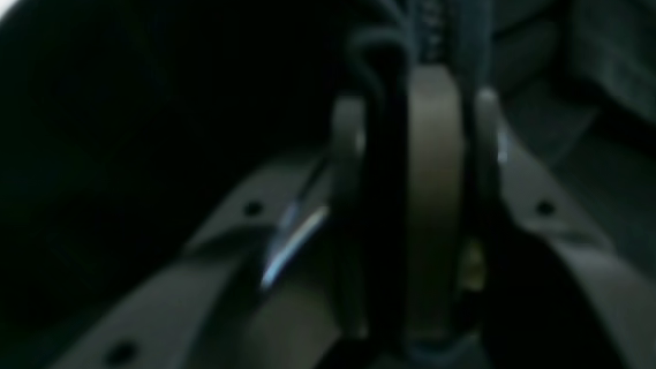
Please tell me the depth of the surface at (163, 301) as seen from the camera. About 2.9 inches
Please report the distance between the lens and the surface at (633, 152). About 8.8 inches
How far does the camera sit from the surface at (201, 319)? About 2.7 inches
What's the distance from my viewpoint to the surface at (170, 334)? About 2.7 inches
Estimate, in the real 3D scene, the distance from the surface at (636, 306) to the surface at (170, 334). About 1.9 inches
Need depth of the surface at (221, 293) from the camera. About 2.9 inches
